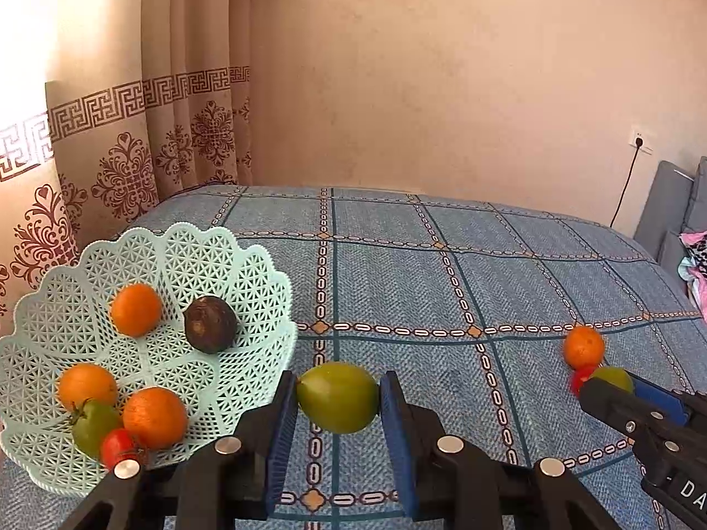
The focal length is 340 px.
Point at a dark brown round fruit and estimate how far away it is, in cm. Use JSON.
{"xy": [211, 324], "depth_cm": 20.9}
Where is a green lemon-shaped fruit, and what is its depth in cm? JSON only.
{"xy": [336, 398], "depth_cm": 11.5}
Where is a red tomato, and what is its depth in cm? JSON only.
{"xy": [118, 445], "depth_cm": 12.7}
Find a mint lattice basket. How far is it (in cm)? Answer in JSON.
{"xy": [208, 250], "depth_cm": 25.2}
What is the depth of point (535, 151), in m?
0.97
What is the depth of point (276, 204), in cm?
42.0
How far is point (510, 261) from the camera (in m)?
0.36
